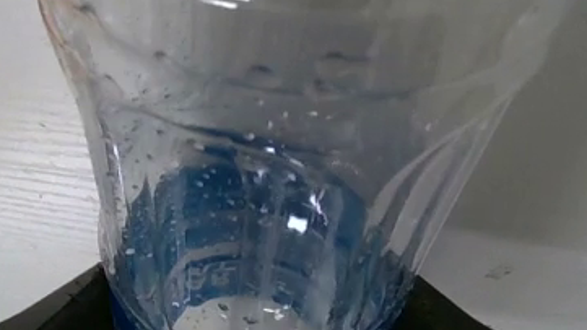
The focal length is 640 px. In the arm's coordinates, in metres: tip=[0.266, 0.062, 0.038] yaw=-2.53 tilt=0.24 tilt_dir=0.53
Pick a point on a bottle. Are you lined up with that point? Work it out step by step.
Bottle: pixel (301, 2)
Spot straight below the gripper: (254, 277)
Error right in the picture ≈ 0.005 m
Error up in the picture ≈ 0.061 m
Picture right, in the arm's axes = (cos(yaw), sin(yaw)) = (cos(-2.53), sin(-2.53)) = (-0.819, -0.574)
Picture up, in the arm's axes = (-sin(yaw), cos(yaw)) = (0.574, -0.819)
Move = error right * picture right + error up * picture up = 0.005 * (-0.819, -0.574) + 0.061 * (0.574, -0.819) = (0.031, -0.053) m
New position = tip + move = (0.266, 0.062) + (0.031, -0.053) = (0.297, 0.009) m
Length of the move = sqrt(0.031^2 + (-0.053)^2) = 0.061 m
Lined up (within 0.02 m)? 0.061 >= 0.02, so no
